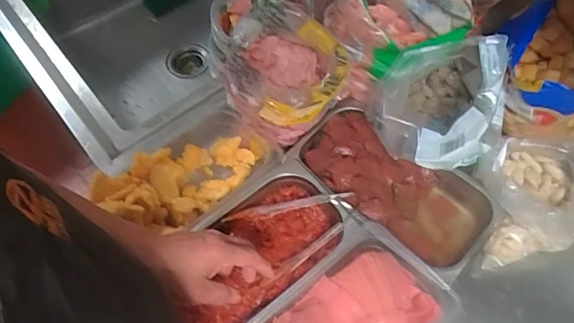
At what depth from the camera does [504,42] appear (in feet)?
2.229

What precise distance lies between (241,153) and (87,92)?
31.9 cm

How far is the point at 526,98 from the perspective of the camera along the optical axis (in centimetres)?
66.6

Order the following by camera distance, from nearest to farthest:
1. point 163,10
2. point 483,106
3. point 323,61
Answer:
1. point 483,106
2. point 323,61
3. point 163,10

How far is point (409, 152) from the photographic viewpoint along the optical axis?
28.19 inches

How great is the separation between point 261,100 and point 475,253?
39.0cm

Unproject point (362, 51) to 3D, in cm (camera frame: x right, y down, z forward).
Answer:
(11.1, -16.3, 73.3)

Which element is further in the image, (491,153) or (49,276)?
(491,153)

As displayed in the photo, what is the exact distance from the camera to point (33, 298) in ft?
0.925

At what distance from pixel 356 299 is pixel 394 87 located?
0.327 m

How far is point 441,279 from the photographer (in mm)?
691

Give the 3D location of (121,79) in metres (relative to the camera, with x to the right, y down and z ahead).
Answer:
(-0.419, -0.208, 1.252)

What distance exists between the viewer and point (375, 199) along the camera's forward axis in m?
0.771

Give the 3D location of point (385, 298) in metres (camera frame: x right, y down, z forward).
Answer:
(0.135, 0.187, 0.673)

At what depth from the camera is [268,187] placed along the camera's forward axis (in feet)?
2.589

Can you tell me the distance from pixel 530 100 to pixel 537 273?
28.2 cm

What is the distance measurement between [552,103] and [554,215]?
0.156 m

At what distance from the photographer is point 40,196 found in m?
0.355

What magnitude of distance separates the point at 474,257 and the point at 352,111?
0.976 feet

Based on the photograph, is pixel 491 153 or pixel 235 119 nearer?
pixel 491 153

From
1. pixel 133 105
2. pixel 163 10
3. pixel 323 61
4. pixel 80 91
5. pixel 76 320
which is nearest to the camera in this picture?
pixel 76 320

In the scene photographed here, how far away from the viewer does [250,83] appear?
70.8 centimetres

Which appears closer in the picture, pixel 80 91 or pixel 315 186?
pixel 315 186
